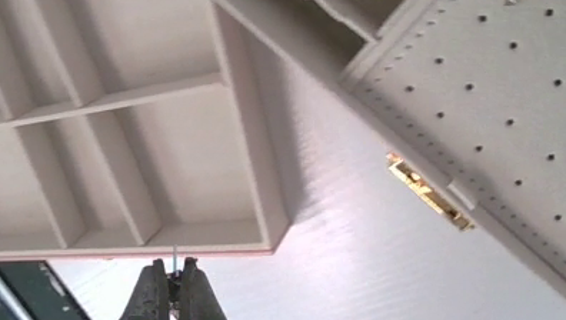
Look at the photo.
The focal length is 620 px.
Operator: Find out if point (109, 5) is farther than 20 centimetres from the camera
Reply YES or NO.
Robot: YES.
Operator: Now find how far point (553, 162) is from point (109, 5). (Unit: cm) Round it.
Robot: 21 centimetres.
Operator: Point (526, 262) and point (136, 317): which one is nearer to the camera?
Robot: Point (136, 317).
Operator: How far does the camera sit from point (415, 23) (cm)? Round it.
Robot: 20 centimetres.
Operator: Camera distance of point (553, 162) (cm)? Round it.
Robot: 20 centimetres.
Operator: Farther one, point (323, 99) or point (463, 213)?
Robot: Point (323, 99).
